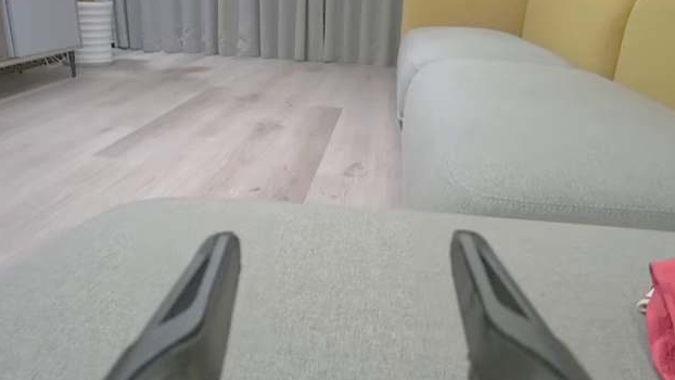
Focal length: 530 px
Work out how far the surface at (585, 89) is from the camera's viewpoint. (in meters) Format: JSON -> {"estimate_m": 1.172}
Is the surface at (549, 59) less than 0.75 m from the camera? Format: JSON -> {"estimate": false}
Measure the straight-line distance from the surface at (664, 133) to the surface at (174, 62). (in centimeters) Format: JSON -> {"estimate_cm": 309.8}
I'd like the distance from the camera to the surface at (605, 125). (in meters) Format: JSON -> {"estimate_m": 0.841}
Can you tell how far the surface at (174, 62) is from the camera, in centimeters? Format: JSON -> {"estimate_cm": 341.3}
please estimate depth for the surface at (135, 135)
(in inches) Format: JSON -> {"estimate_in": 76.0}
